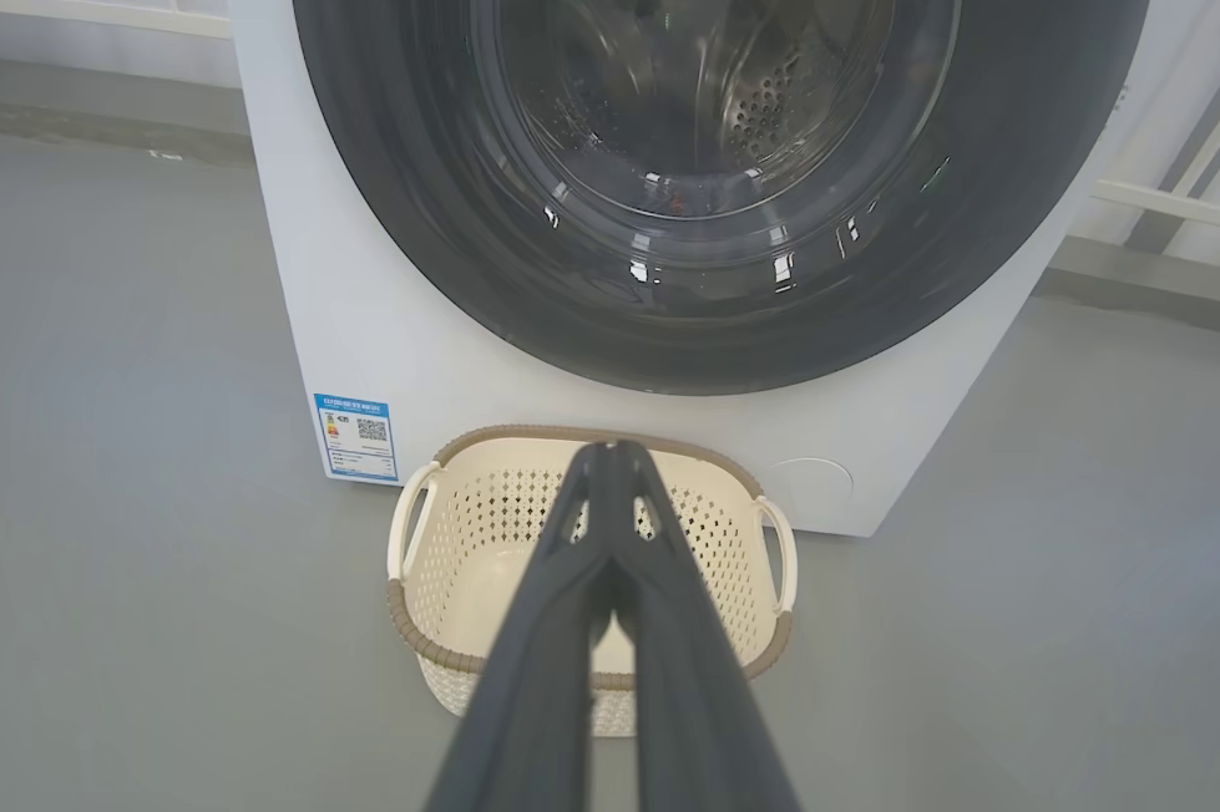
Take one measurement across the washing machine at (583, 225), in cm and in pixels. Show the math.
True size ≈ 55.6 cm
Edges: (269, 225), (1067, 225)
Size in the image = 1067 − 269 = 798 px
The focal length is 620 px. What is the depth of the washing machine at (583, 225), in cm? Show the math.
Distance = focal length × true size / size in the image = 620 × 55.6 / 798 = 43.2 cm
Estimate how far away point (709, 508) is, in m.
0.54
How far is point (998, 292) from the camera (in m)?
0.45
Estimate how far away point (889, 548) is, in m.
0.64
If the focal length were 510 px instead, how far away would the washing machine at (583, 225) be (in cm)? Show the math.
Distance = focal length × true size / size in the image = 510 × 55.6 / 798 = 35.5 cm
